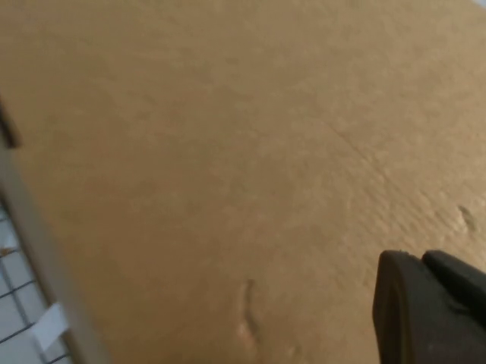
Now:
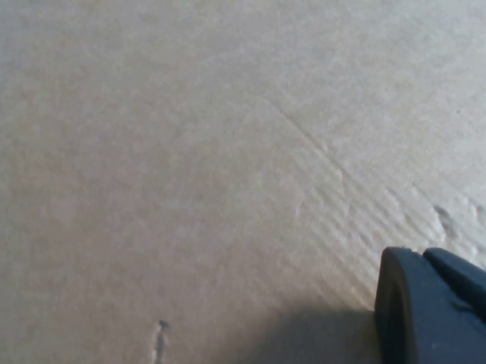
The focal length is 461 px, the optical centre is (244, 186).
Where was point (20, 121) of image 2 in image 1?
[139, 134]
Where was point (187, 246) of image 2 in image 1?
[266, 227]
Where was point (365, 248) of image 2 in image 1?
[403, 235]
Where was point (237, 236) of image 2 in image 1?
[302, 221]
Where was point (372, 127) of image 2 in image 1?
[407, 144]
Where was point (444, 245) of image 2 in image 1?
[465, 236]
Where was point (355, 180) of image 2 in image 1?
[393, 184]
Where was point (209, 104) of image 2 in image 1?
[278, 124]
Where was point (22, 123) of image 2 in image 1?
[141, 135]
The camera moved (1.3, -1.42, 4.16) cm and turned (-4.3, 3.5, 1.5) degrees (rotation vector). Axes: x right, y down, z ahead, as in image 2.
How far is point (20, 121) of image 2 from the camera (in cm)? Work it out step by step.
In image 1: (139, 134)
Lens distortion: small
Corrected for the turn = (139, 134) rotated by (4.3, -3.5, -1.5) degrees = (106, 101)
Shift in x = 106 - 20 = 86 px
Pixels from centre = 106 - 244 = -138 px
Depth = (focal length * move right - pixels from centre * move ahead) / shift = (461 * 1.3 - (-138) * 4.16) / 86 = (599.3 - (-574.08)) / 86 = 1173.38 / 86 = 13.6 cm
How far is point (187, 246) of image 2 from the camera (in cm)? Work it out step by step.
In image 1: (266, 227)
Lens distortion: small
Corrected for the turn = (266, 227) rotated by (4.3, -3.5, -1.5) degrees = (238, 192)
Shift in y = 192 - 246 = -54 px
Pixels from centre = 192 - 186 = 6 px
Depth = (focal length * move down - pixels from centre * move ahead) / shift = (461 * (-1.42) - 6 * 4.16) / (-54) = (-654.62 - 24.96) / (-54) = -679.58 / (-54) = 12.6 cm
